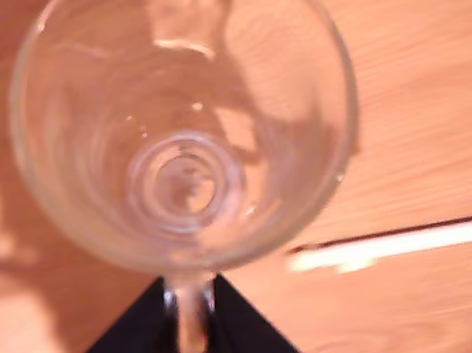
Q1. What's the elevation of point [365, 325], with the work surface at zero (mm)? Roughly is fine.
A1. 0 mm

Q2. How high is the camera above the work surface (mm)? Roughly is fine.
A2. 251 mm

